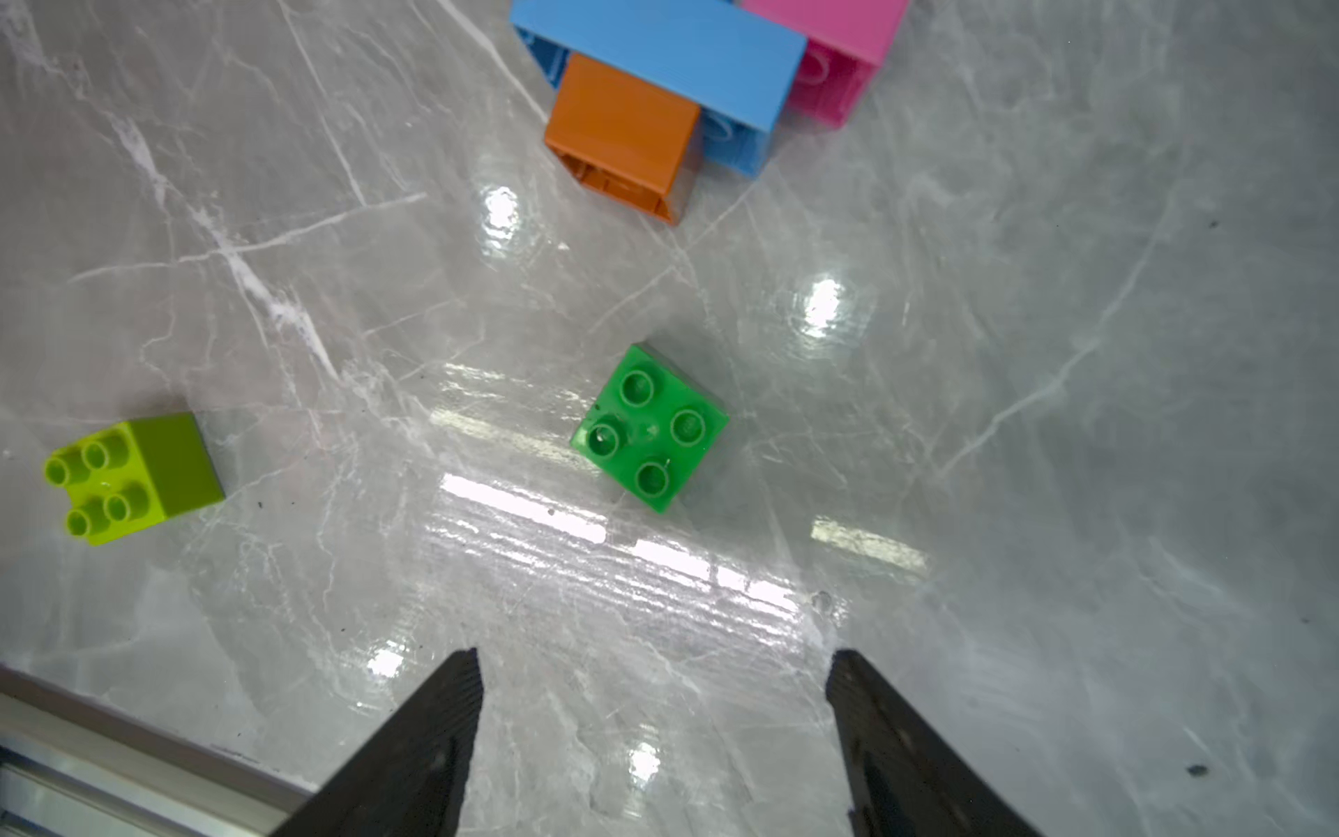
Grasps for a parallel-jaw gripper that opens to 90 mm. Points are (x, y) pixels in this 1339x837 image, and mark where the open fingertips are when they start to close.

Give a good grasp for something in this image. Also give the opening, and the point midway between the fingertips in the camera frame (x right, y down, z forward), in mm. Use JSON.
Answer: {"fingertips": [[580, 364], [728, 479]], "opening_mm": 54, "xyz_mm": [0, 4, 139]}

